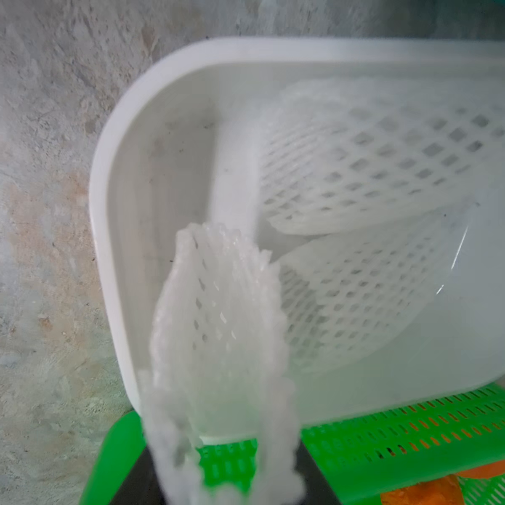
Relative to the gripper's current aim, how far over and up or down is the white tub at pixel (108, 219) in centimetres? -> 4.0 cm to the left / 5.8 cm up
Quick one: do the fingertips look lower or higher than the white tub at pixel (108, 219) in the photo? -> lower
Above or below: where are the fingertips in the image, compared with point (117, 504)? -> above
